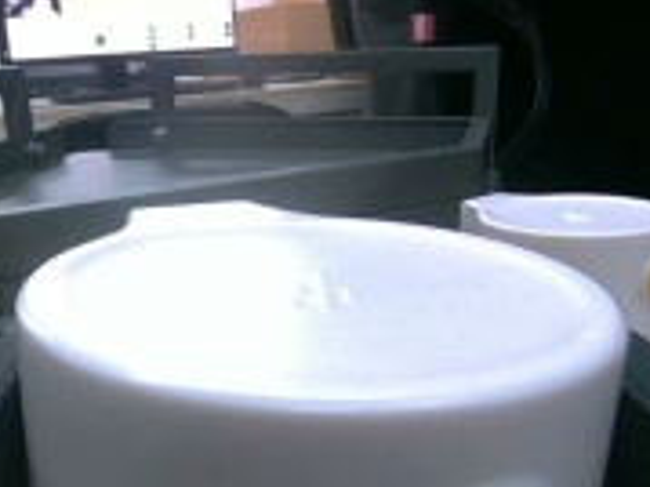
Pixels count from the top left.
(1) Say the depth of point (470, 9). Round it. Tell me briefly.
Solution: From where the picture was taken, point (470, 9) is about 1.7 m away.
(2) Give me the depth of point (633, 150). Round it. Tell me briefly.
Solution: Seen from the camera, point (633, 150) lies at a depth of 1.6 m.
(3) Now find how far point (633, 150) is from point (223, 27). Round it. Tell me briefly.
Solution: A straight line from point (223, 27) to point (633, 150) would be 1.0 m long.
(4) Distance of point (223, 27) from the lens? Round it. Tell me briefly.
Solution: Relative to the camera, point (223, 27) sits at a depth of 2.0 m.
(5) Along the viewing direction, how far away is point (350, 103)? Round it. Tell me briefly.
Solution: The range from the camera to point (350, 103) is 2.0 m.
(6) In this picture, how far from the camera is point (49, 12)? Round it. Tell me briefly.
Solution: In camera coordinates, point (49, 12) has a depth of 1.8 m.
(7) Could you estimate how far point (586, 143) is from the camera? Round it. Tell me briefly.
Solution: In camera coordinates, point (586, 143) has a depth of 1.6 m.
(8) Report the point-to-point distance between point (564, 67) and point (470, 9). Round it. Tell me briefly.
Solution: The direct distance between point (564, 67) and point (470, 9) works out to 0.2 m.
